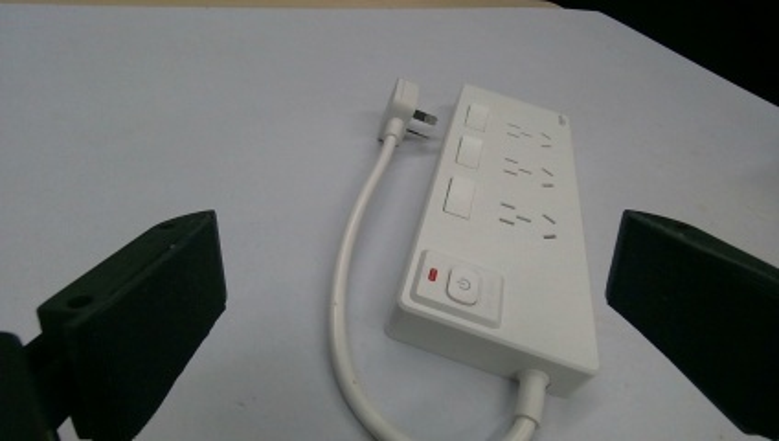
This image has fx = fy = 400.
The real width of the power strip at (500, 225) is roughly 8.6 cm.
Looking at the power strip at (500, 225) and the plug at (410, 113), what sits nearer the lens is the power strip.
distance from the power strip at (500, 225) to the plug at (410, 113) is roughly 9.8 cm
